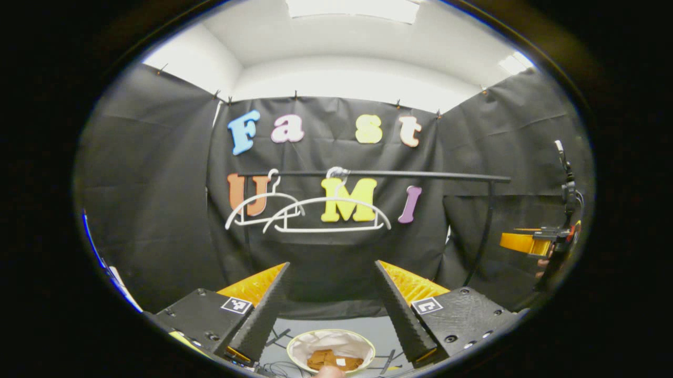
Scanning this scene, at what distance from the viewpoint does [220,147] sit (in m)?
0.878

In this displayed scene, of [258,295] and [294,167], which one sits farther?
[294,167]

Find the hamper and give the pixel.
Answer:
(302, 344)

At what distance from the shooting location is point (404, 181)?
3.012 ft

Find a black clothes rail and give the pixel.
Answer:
(399, 174)

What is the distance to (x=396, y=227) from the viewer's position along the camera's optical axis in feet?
2.908

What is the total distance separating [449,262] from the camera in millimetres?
778

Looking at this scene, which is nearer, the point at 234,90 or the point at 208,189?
the point at 208,189

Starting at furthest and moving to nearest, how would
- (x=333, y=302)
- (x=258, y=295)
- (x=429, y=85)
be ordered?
(x=429, y=85) > (x=333, y=302) > (x=258, y=295)

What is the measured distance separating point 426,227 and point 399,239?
192 millimetres

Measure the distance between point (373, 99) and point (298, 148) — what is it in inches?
26.30

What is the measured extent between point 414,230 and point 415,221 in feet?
0.199

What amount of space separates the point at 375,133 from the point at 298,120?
478 millimetres

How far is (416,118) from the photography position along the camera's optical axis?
0.936 meters

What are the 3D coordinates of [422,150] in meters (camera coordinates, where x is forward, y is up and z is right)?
(0.921, 0.283, 0.539)

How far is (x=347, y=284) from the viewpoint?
33.39 inches

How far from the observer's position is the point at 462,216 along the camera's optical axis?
743 mm

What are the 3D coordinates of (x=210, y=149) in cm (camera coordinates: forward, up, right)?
(86.2, 31.3, -84.4)

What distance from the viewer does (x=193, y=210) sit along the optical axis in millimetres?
709
